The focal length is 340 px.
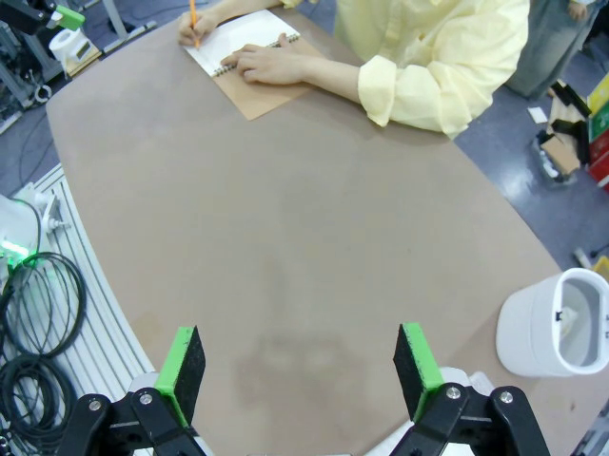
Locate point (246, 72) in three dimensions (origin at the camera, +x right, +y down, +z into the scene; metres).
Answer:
(-0.104, -0.291, 0.561)

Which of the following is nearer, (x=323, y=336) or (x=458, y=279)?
(x=323, y=336)

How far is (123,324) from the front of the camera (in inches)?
22.07

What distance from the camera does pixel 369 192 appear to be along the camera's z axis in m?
0.52

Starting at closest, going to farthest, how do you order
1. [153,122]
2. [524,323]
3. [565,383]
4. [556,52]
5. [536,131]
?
[524,323] → [565,383] → [153,122] → [556,52] → [536,131]

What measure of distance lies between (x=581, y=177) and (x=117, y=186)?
2297 millimetres

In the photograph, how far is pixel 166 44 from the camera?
0.64 metres

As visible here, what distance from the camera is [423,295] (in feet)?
1.52

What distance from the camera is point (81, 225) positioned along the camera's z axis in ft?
2.07

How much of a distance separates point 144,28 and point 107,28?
376mm

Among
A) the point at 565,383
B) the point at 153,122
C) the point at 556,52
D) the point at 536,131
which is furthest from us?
the point at 536,131

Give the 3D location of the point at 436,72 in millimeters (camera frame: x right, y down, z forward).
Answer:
(214, -270, 497)

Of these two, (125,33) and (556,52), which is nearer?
(556,52)

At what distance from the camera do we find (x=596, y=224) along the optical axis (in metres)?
1.51

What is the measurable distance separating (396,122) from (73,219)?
68.5 centimetres

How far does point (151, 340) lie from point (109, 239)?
0.568 feet

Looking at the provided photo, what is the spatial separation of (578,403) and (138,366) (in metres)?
0.77

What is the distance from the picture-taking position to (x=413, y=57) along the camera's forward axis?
1.995ft

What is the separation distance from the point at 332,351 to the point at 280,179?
0.26m

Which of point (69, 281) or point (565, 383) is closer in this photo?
point (565, 383)

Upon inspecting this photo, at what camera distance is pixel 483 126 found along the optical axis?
1.69 meters

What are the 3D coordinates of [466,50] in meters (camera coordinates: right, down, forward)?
(0.264, -0.306, 0.469)

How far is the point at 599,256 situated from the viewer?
1444 mm
